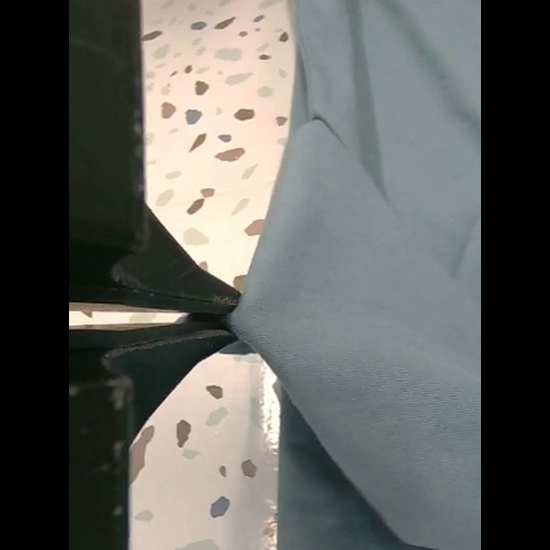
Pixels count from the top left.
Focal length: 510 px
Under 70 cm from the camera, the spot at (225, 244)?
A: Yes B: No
A: Yes
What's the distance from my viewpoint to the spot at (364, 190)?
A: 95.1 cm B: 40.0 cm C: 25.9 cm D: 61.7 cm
C: 25.9 cm
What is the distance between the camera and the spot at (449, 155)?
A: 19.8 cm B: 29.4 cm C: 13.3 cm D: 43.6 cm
B: 29.4 cm
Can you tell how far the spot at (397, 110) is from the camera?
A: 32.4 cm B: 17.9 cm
A: 32.4 cm
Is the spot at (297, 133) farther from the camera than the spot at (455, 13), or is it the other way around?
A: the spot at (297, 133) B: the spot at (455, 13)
B: the spot at (455, 13)
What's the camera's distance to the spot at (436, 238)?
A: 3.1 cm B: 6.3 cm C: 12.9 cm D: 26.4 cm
D: 26.4 cm
